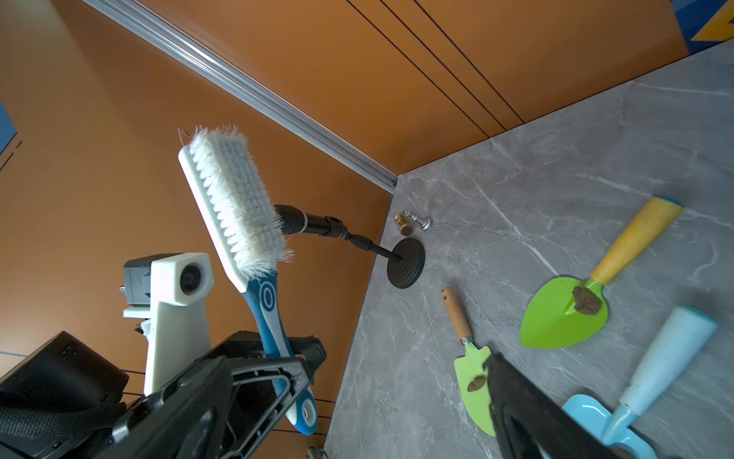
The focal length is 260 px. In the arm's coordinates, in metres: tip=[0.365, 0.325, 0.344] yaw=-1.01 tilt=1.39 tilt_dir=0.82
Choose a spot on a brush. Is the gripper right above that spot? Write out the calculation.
Brush: at (241, 215)
Where the gripper would land: (663, 451)
Error right in the image ≈ -0.041 m
Error up in the image ≈ 0.079 m
Image right, in the arm's axes = (cos(yaw), sin(yaw)) = (cos(-1.01), sin(-1.01)) = (0.532, -0.847)
Image up, in the arm's axes = (-sin(yaw), cos(yaw)) = (0.847, 0.532)
Move = error right × image right + error up × image up = -0.041 × (0.532, -0.847) + 0.079 × (0.847, 0.532) = (0.045, 0.077) m
Goal = tip + move = (0.365, 0.325) + (0.045, 0.077) = (0.410, 0.402) m
Distance to move = √(0.045² + 0.077²) = 0.089 m
Lined up (within 0.02 m)? 0.089 ≥ 0.02, so no
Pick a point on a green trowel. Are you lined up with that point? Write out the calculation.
Green trowel: at (470, 364)
Where the gripper would land: (663, 451)
Error right in the image ≈ -0.158 m
Error up in the image ≈ 0.108 m
Image right, in the arm's axes = (cos(yaw), sin(yaw)) = (cos(-1.01), sin(-1.01)) = (0.532, -0.847)
Image up, in the arm's axes = (-sin(yaw), cos(yaw)) = (0.847, 0.532)
Move = error right × image right + error up × image up = -0.158 × (0.532, -0.847) + 0.108 × (0.847, 0.532) = (0.007, 0.191) m
Goal = tip + move = (0.365, 0.325) + (0.007, 0.191) = (0.372, 0.516) m
Distance to move = √(0.007² + 0.191²) = 0.191 m
Lined up (within 0.02 m)? 0.191 ≥ 0.02, so no
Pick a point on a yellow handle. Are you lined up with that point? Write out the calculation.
Yellow handle: at (661, 211)
Where the gripper would land: (663, 451)
Error right in the image ≈ 0.118 m
Error up in the image ≈ 0.163 m
Image right, in the arm's axes = (cos(yaw), sin(yaw)) = (cos(-1.01), sin(-1.01)) = (0.532, -0.847)
Image up, in the arm's axes = (-sin(yaw), cos(yaw)) = (0.847, 0.532)
Move = error right × image right + error up × image up = 0.118 × (0.532, -0.847) + 0.163 × (0.847, 0.532) = (0.201, -0.013) m
Goal = tip + move = (0.365, 0.325) + (0.201, -0.013) = (0.566, 0.312) m
Distance to move = √(0.201² + (-0.013)²) = 0.201 m
Lined up (within 0.02 m)? 0.201 ≥ 0.02, so no
